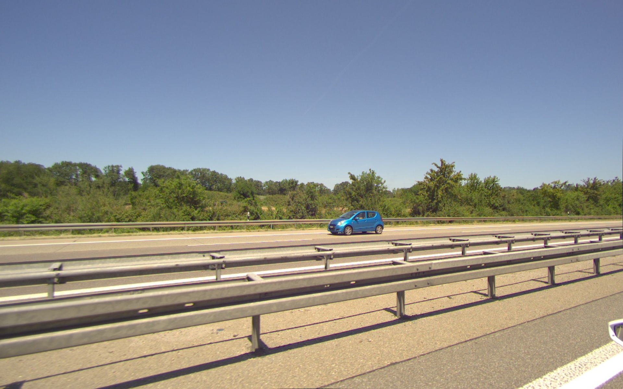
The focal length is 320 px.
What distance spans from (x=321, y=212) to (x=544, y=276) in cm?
2299

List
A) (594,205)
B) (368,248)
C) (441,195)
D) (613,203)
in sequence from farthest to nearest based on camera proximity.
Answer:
(613,203) > (594,205) > (441,195) > (368,248)

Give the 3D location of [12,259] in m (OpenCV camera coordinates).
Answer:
(-8.50, 1.69, 9.00)

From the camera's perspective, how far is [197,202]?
2524 centimetres

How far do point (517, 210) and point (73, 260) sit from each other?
49.7 m

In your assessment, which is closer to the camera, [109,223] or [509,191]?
[109,223]

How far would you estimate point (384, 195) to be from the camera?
33.4 metres

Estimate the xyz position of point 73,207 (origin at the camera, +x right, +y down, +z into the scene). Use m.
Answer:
(-15.36, 0.66, 20.42)

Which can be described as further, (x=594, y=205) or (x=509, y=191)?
(x=594, y=205)

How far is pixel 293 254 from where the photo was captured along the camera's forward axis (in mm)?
5504

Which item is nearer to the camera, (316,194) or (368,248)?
(368,248)

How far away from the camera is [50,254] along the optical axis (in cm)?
987

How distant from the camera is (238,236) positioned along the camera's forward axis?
640 inches

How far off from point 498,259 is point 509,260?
239 mm

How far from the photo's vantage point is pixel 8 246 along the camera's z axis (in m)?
12.1

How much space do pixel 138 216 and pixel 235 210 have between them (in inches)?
278

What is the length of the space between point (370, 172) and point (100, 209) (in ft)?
78.5

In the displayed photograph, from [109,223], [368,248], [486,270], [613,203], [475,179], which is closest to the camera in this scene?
[486,270]

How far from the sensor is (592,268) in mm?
7214

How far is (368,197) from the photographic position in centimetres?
3110

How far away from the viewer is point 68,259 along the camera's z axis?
8997 millimetres

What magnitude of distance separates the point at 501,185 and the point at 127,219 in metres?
46.5

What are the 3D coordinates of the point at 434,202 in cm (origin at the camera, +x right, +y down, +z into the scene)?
(1368, 64, 3624)
